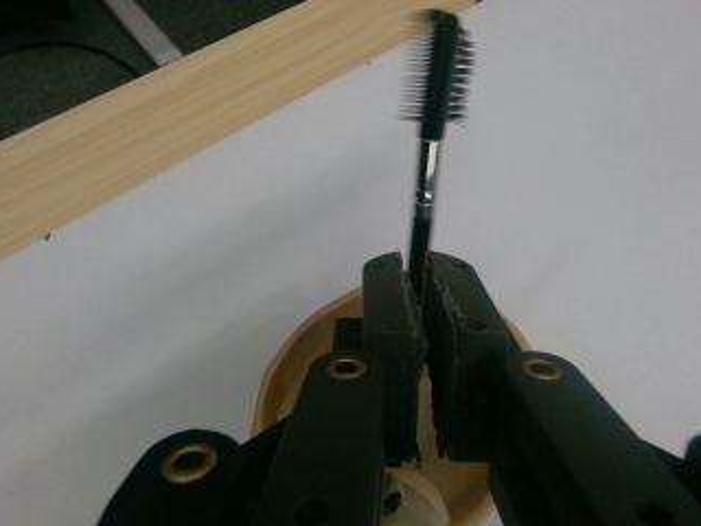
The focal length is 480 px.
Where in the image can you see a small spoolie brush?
[439, 69]

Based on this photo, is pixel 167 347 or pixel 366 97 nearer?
pixel 167 347

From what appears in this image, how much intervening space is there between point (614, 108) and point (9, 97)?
1.43 meters

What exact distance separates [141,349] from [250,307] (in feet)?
0.16

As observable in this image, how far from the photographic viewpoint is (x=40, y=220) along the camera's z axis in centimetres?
26.4

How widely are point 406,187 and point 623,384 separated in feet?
0.45

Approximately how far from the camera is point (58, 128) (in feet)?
0.96

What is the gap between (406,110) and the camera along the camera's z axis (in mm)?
272

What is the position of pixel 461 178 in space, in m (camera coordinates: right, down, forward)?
(0.059, -0.045, 0.250)

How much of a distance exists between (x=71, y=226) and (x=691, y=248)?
0.31 meters

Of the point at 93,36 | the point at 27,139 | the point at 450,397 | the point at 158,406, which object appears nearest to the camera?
the point at 450,397

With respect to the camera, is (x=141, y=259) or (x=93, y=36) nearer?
(x=141, y=259)

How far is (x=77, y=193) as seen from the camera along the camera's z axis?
10.70 inches

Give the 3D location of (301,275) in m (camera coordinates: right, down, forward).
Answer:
(-0.023, 0.006, 0.225)

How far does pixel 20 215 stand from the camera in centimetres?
26.4

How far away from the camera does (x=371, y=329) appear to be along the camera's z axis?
0.263ft

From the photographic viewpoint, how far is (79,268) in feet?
0.74

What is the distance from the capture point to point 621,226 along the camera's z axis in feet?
0.78
